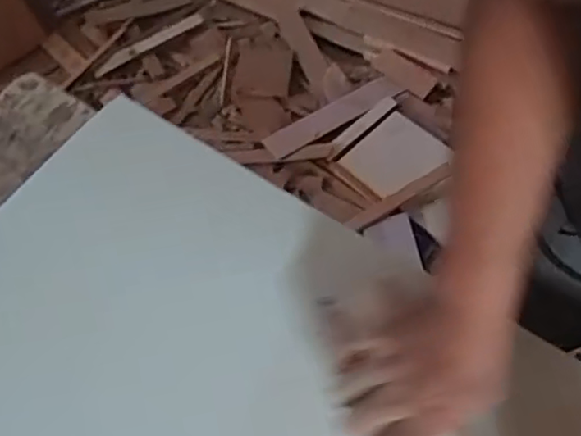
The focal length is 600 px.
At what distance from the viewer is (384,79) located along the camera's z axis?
162.9 centimetres

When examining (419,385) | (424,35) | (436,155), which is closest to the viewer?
(419,385)

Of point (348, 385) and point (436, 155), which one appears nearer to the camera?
point (348, 385)

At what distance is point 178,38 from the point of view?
177.0 centimetres

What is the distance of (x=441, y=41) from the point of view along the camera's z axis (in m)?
1.645

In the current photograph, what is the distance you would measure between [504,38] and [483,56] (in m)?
0.019

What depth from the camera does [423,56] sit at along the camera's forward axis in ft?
5.362

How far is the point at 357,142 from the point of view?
1540 mm

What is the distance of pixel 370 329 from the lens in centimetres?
48.1

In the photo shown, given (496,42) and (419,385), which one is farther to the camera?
(419,385)

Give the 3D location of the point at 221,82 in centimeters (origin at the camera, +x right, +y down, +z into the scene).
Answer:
(-19.5, -38.6, 170.7)

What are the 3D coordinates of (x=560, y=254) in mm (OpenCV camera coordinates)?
(268, 36, 598)

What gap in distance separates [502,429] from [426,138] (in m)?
1.103

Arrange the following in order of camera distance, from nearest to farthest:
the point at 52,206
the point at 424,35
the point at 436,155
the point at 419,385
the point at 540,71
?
1. the point at 540,71
2. the point at 419,385
3. the point at 52,206
4. the point at 436,155
5. the point at 424,35

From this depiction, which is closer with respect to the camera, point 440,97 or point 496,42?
point 496,42

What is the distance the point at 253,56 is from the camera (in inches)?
68.27

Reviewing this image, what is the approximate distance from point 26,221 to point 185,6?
1.426 m

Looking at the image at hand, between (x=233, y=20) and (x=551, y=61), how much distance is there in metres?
1.593

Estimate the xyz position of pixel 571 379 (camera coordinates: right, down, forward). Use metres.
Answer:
(0.241, 0.139, 0.515)

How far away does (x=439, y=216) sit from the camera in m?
1.389

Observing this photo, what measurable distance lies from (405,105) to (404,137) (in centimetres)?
9.6

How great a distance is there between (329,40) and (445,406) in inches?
57.25

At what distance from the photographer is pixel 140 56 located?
172.6 centimetres
